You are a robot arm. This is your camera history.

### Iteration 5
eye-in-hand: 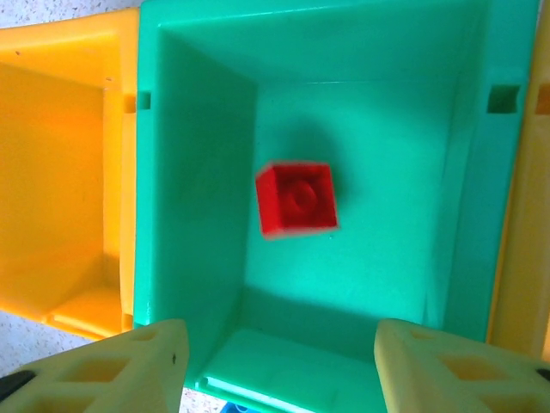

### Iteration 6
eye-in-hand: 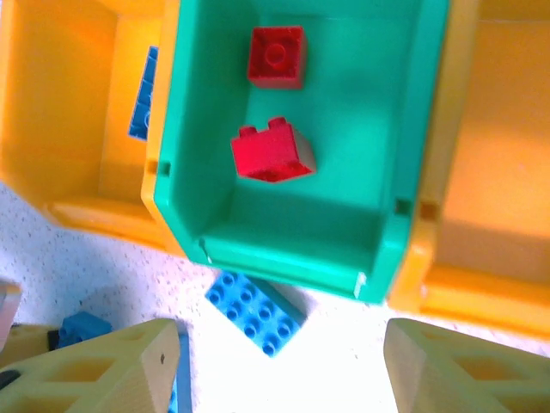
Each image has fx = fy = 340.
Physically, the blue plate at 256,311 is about 6.2 centimeters in length.
